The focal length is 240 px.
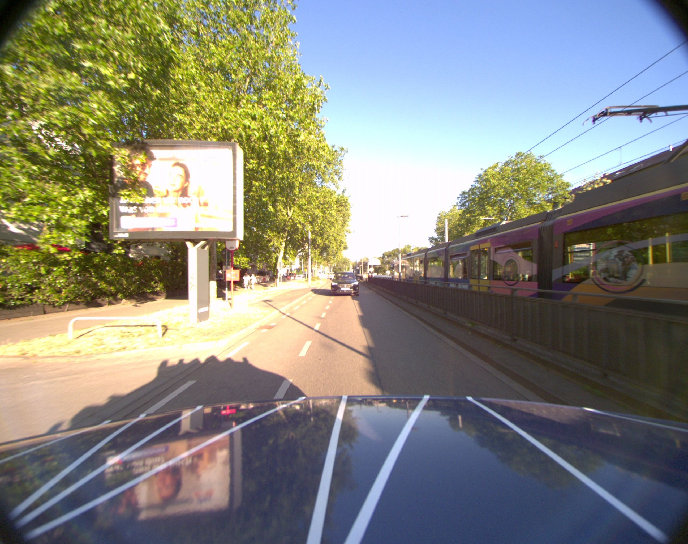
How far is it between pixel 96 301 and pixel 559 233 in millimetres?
17961

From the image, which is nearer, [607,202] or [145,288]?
[607,202]

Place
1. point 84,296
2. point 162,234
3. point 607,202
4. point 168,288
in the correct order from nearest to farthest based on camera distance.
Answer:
point 607,202, point 162,234, point 84,296, point 168,288

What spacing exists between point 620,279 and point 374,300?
9.85 m

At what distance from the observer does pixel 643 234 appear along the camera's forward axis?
6227 mm

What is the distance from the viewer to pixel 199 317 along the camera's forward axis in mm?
7177

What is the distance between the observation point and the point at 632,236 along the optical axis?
6.61 m

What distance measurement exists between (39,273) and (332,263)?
60164mm

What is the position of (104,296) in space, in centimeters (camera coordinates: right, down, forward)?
(-1117, 99, 1120)

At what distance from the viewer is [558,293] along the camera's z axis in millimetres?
6190

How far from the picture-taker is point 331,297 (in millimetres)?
15956

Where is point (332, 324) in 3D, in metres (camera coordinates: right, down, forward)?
(-0.42, 1.61, 7.91)

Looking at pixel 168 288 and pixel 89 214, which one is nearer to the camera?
pixel 89 214

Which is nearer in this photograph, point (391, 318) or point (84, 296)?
point (391, 318)

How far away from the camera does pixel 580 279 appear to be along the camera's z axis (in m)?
5.57

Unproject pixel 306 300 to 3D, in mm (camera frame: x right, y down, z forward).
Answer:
(-2387, 1573, 15057)

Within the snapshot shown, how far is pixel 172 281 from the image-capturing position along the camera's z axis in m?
15.4

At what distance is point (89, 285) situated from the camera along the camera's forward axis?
406 inches

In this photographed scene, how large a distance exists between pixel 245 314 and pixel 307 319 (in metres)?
2.50

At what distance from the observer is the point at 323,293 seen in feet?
62.0

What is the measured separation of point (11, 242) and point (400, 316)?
69.0 feet

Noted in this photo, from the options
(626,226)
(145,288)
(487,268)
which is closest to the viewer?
(626,226)

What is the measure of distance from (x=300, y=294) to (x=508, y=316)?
50.4ft
